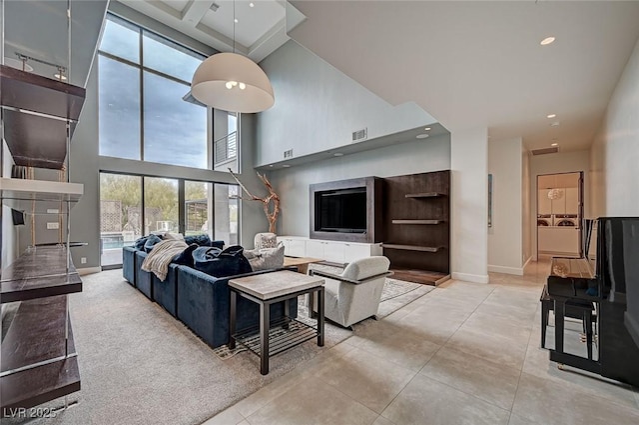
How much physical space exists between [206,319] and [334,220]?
15.8 ft

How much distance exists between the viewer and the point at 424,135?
558cm

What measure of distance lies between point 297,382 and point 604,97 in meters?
5.29

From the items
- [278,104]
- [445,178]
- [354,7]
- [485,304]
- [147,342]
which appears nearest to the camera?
[354,7]

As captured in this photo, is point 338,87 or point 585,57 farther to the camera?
point 338,87

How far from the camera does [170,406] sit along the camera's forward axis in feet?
5.86

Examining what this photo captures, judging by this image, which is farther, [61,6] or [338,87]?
[338,87]

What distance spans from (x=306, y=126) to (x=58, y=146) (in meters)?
5.98

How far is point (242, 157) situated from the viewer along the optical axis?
8.64m

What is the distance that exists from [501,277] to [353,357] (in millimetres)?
4510

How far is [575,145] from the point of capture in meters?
6.25

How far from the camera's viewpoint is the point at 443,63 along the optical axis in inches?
117

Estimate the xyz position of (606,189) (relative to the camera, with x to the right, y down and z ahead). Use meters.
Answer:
(4.27, -0.34, 4.06)

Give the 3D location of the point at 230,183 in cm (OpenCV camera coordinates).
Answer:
(-276, -89, 842)

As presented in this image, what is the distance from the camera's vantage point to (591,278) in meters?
2.17

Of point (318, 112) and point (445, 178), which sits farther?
point (318, 112)

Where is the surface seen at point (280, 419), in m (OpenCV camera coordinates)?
(-0.24, 1.27, 1.68)

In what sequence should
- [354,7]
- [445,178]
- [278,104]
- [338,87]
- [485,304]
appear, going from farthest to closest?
[278,104] → [338,87] → [445,178] → [485,304] → [354,7]

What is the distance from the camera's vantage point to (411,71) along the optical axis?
3160 millimetres

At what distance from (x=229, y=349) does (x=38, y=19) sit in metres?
2.85

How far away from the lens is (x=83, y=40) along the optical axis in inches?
85.7

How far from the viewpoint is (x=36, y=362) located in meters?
1.33

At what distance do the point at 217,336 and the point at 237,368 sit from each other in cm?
41
